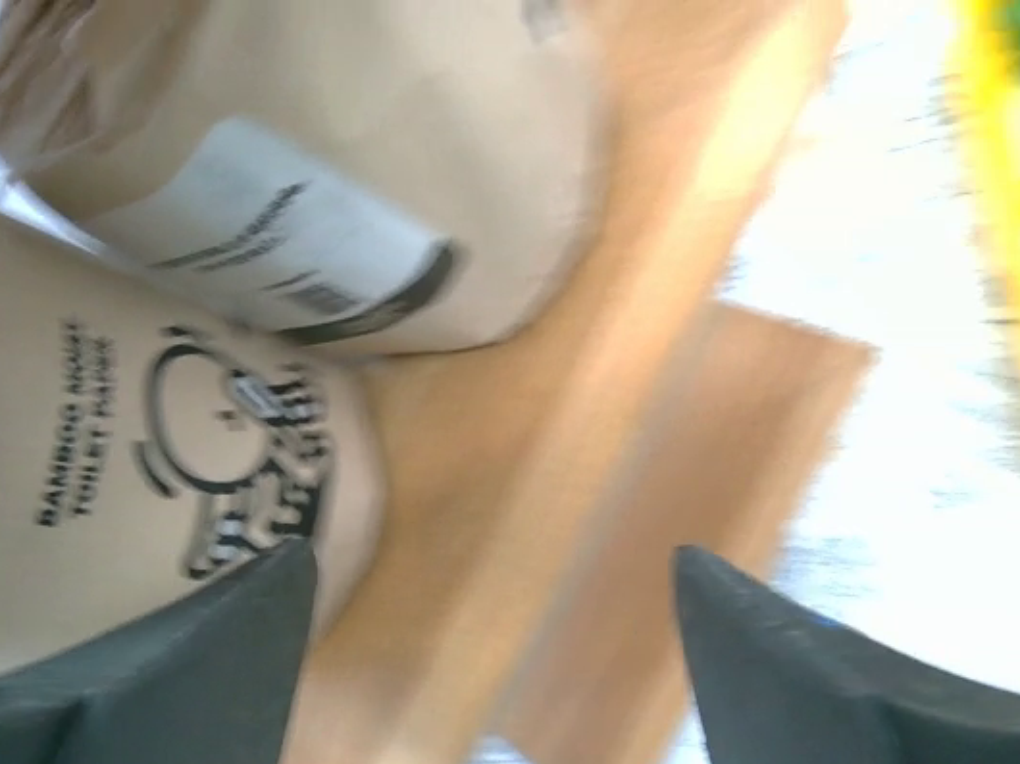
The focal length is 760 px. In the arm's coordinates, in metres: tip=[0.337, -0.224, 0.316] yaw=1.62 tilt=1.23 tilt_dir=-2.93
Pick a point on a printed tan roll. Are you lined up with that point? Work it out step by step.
Printed tan roll: pixel (357, 174)
Spot straight below the gripper: (574, 593)
Offset right in the picture ≈ -0.014 m
Offset up in the picture ≈ 0.072 m
Picture right, in the arm's axes = (cos(yaw), sin(yaw)) = (cos(1.62), sin(1.62)) = (-0.049, 0.999)
Picture up, in the arm's axes = (-sin(yaw), cos(yaw)) = (-0.999, -0.049)
Move = offset right × picture right + offset up × picture up = -0.014 × (-0.049, 0.999) + 0.072 × (-0.999, -0.049) = (-0.071, -0.018) m
Target = tip + move = (0.337, -0.224) + (-0.071, -0.018) = (0.266, -0.242) m
Length of the move = √((-0.071)² + (-0.018)²) = 0.073 m
Lined up (within 0.02 m)? 0.073 ≥ 0.02, so no
